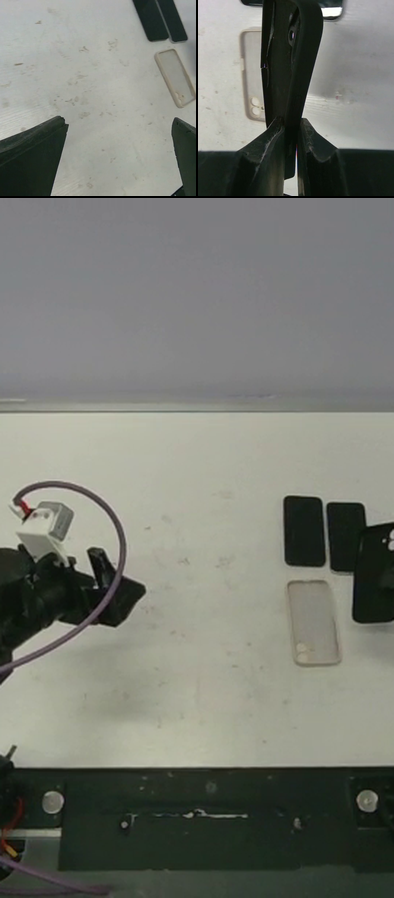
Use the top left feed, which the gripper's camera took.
How should I move, left or right, to get my gripper in line with the beige case located at (175, 77)?
My answer: right.
What is the depth gap between the gripper fingertips and the beige case located at (175, 77), along the approach direction only?
Roughly 254 mm ahead of the tips.
